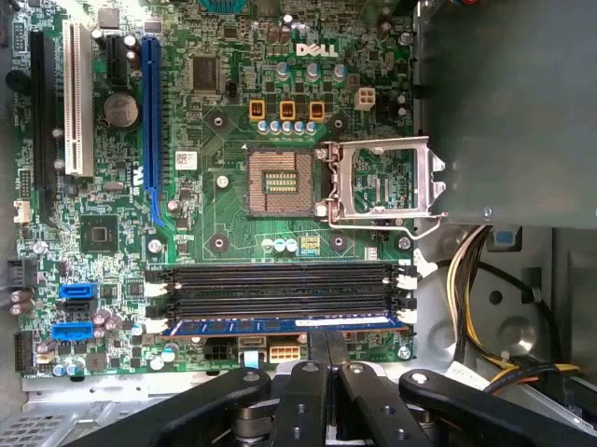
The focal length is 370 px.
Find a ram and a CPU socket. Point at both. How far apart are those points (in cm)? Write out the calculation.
Ram: at (281, 324), depth ~ 21.1 cm
CPU socket: at (281, 182), depth ~ 22.9 cm
Gap across the image ~ 8.4 cm
Depth gap = 22.9 - 21.1 = 1.8 cm
Straight-line distance = sqrt(gap across the image**2 + depth gap**2) = sqrt(8.4**2 + 1.8**2) = 8.6 cm
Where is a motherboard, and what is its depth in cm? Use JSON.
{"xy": [215, 196], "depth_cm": 22.7}
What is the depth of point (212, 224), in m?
0.227
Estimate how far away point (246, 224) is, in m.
0.229
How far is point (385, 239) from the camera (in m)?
0.227
